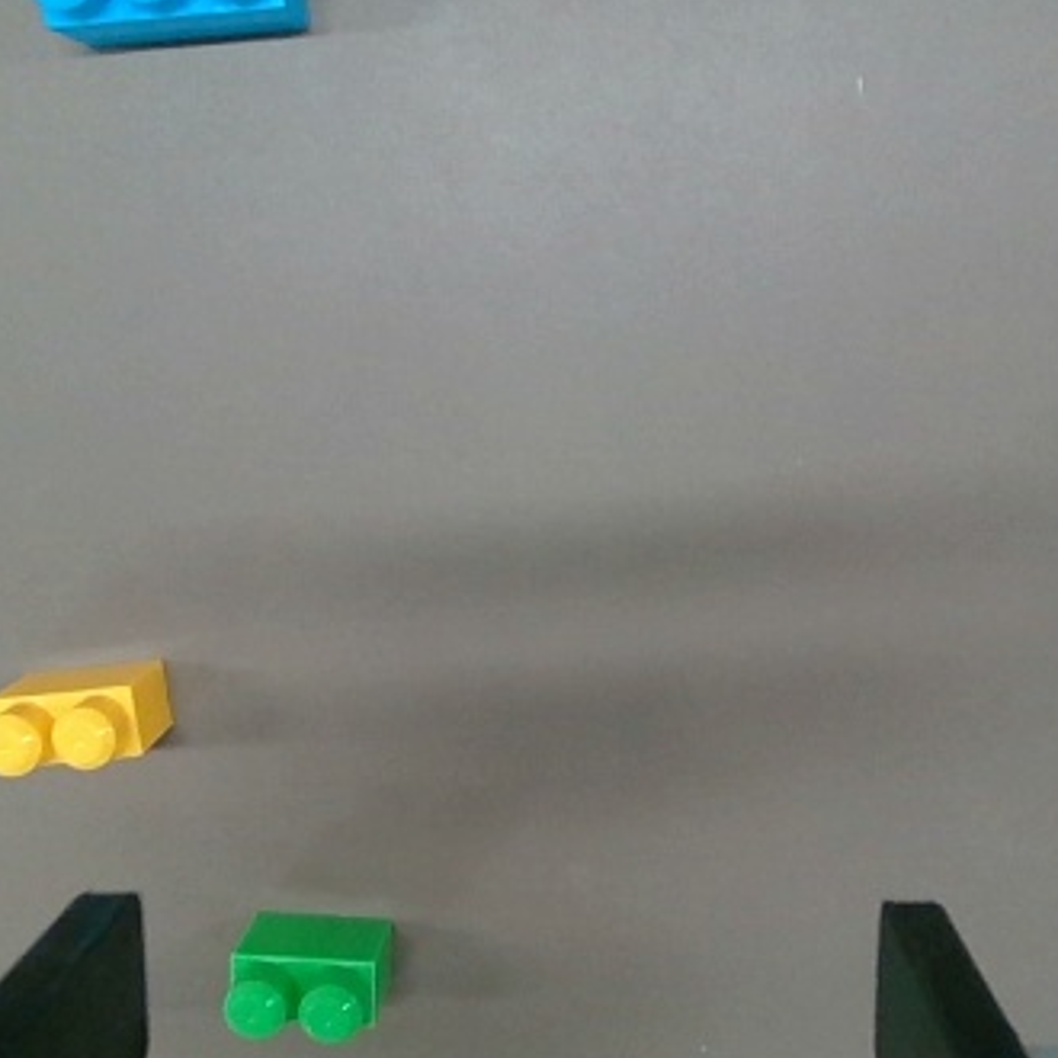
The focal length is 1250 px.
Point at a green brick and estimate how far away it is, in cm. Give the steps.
Pixel: (315, 973)
Edges: (230, 974), (387, 983)
Size in pixels = sqrt((387 - 230)^2 + (983 - 974)^2) = 157 px
Physical size: about 6.6 cm
Distance from the camera = focal length * physical size / size in pixels = 1250 * 6.6 / 157 = 52.5 cm
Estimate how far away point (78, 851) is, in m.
0.56
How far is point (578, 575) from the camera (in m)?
0.54
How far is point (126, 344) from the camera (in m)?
0.53
